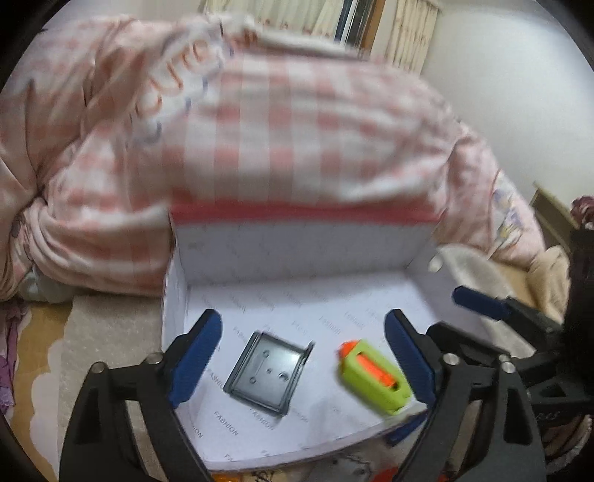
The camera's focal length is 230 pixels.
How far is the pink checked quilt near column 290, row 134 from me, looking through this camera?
Around 0.149 metres.

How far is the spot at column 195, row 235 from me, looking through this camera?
Around 0.160 metres.

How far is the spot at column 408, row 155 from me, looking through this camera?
Around 0.195 metres.

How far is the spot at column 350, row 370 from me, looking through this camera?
Around 0.158 metres.

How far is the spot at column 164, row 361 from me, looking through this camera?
Around 0.067 metres.

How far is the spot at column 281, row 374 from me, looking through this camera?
Around 0.155 metres.

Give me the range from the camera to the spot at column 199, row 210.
Around 0.147 metres.

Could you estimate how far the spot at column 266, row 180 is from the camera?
Around 0.149 metres.

